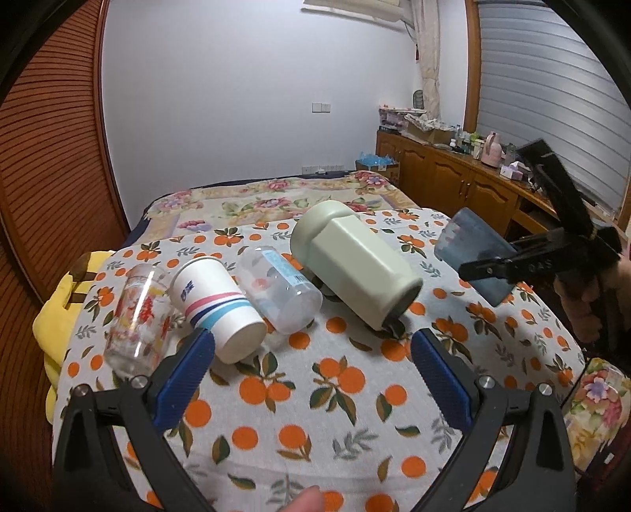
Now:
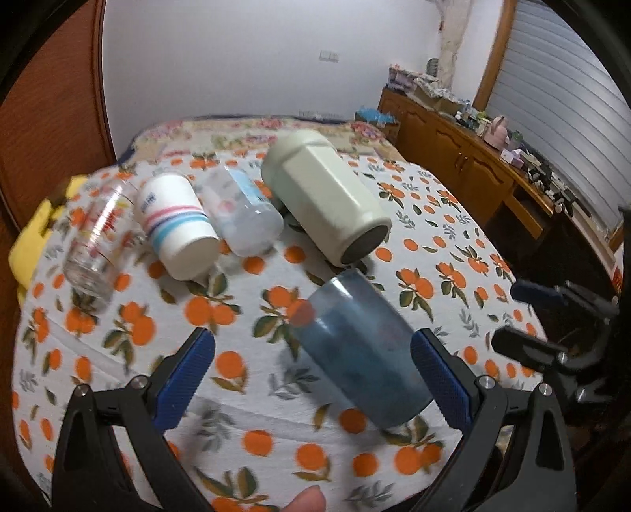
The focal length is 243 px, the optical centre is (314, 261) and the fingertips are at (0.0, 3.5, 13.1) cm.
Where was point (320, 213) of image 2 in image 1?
[357, 285]
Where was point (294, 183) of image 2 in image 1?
[326, 258]
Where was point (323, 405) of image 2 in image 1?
[384, 459]
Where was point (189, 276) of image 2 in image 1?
[238, 359]
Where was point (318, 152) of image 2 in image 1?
[344, 222]
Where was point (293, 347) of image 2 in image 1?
[350, 412]
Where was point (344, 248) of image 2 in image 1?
[384, 315]
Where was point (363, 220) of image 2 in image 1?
[399, 285]
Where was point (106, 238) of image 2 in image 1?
[145, 324]
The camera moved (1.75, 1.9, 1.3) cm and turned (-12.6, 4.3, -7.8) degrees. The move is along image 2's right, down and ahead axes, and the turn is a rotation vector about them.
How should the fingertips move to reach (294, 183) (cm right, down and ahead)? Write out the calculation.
In image 1: (326, 258)
Lens distortion: too large to triangulate
Depth ≈ 22.0 cm
Right of the camera ≈ -1.9 cm
Down from the camera ≈ -7.4 cm
Offset = (right, down, depth) - fingertips = (-1.9, -7.4, 22.0) - (0.0, 3.5, 13.1) = (-1.9, -10.9, 8.9) cm
Between the fingers? no
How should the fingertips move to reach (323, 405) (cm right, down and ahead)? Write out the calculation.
In image 1: (384, 459)
Lens distortion: too large to triangulate
Depth ≈ 15.5 cm
Right of the camera ≈ 0.7 cm
Down from the camera ≈ 10.5 cm
Offset = (right, down, depth) - fingertips = (0.7, 10.5, 15.5) - (0.0, 3.5, 13.1) = (0.7, 7.0, 2.4) cm
Between the fingers? no
